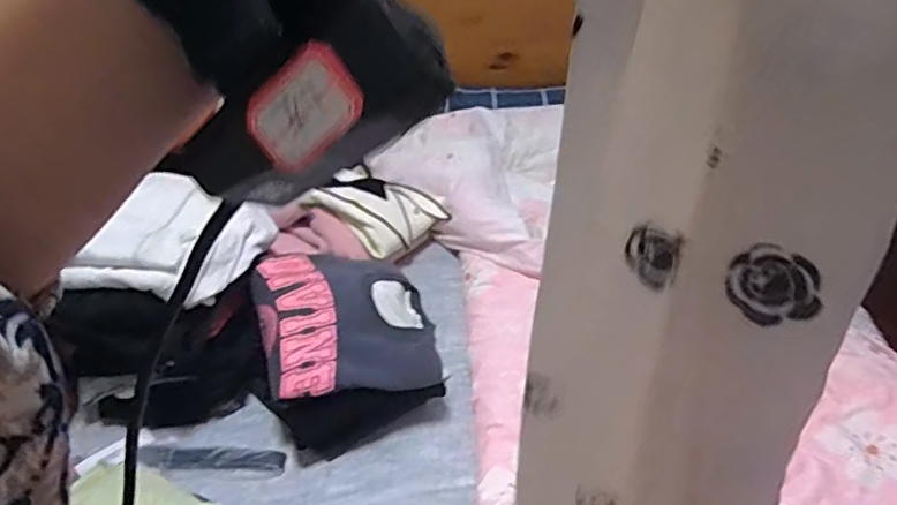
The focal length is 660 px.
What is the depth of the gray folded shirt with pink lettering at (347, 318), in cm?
117.0
